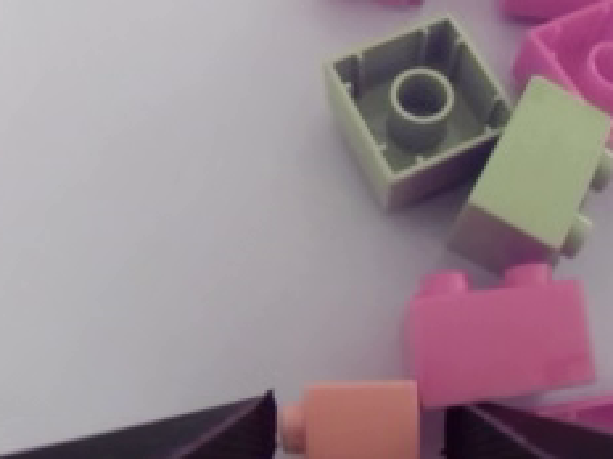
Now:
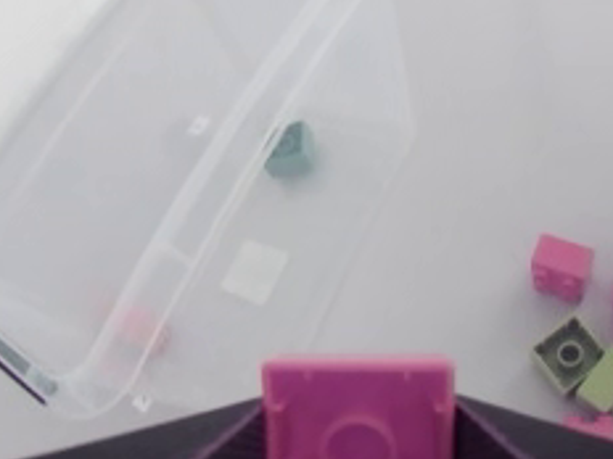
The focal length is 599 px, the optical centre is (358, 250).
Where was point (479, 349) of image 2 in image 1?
[205, 101]
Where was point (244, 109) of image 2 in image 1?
out of view
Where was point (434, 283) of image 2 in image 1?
out of view
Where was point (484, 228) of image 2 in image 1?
out of view
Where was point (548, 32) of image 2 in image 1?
out of view
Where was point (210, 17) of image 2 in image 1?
out of view
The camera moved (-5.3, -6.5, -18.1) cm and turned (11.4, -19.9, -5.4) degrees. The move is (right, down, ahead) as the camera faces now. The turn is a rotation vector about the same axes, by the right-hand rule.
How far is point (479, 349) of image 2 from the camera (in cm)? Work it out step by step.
Match in image 1: (205, 101)
Lens distortion: too large to triangulate
Estimated depth: about 33.3 cm
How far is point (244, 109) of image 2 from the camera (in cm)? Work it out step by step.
Match in image 1: out of view, so can't triangulate
Estimated depth: about 22.3 cm
